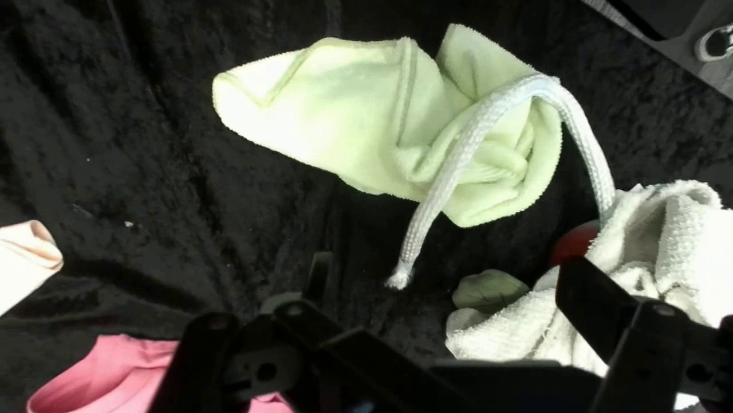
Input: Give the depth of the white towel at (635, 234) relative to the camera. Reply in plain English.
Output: Looking through the camera, the white towel at (635, 234) is about 28.9 cm away.
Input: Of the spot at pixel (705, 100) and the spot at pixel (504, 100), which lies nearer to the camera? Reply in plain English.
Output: When the spot at pixel (705, 100) and the spot at pixel (504, 100) are compared by distance to the camera, the closer is the spot at pixel (504, 100).
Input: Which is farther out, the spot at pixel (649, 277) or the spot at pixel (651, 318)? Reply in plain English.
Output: Seen from the camera, of the spot at pixel (649, 277) and the spot at pixel (651, 318) the further one is the spot at pixel (649, 277).
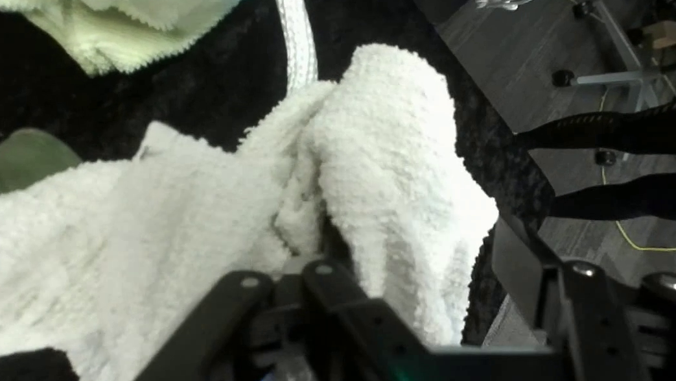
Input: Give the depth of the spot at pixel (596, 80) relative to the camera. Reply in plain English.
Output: Looking through the camera, the spot at pixel (596, 80) is about 187.3 cm away.
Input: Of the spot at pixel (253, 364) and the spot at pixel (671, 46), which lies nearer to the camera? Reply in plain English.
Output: When the spot at pixel (253, 364) and the spot at pixel (671, 46) are compared by distance to the camera, the closer is the spot at pixel (253, 364).
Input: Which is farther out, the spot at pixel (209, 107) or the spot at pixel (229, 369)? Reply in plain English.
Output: Seen from the camera, of the spot at pixel (209, 107) and the spot at pixel (229, 369) the further one is the spot at pixel (209, 107).
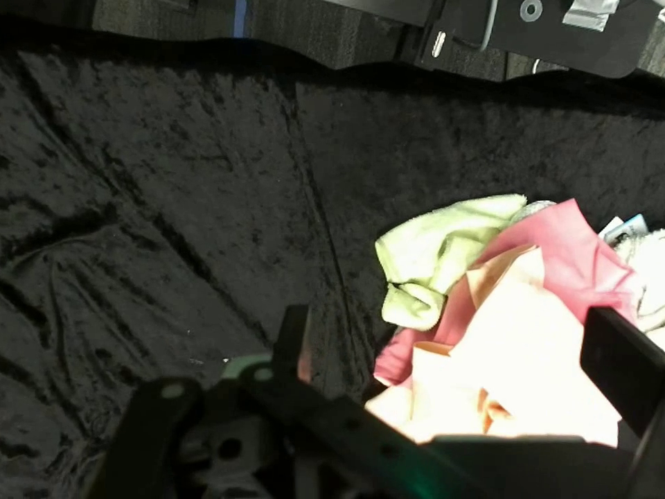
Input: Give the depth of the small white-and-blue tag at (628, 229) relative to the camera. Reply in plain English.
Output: Looking through the camera, the small white-and-blue tag at (628, 229) is about 48.1 cm away.
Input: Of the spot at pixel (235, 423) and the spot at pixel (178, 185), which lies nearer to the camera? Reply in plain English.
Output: When the spot at pixel (235, 423) and the spot at pixel (178, 185) are compared by distance to the camera, the closer is the spot at pixel (235, 423).
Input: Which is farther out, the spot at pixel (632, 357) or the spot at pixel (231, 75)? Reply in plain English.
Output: Seen from the camera, of the spot at pixel (632, 357) and the spot at pixel (231, 75) the further one is the spot at pixel (231, 75).
